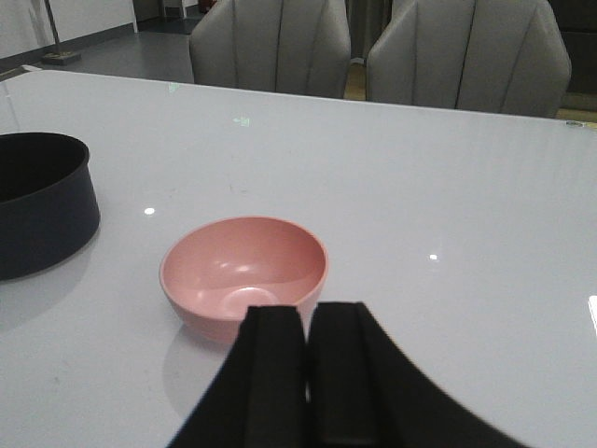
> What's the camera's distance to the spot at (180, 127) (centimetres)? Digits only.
76.9
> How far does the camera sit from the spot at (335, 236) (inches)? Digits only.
19.8
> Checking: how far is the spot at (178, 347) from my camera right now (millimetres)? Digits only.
370
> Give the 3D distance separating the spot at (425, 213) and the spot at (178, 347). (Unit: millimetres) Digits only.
321
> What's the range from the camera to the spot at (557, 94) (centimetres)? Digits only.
105.0
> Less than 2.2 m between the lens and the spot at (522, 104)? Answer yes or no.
yes
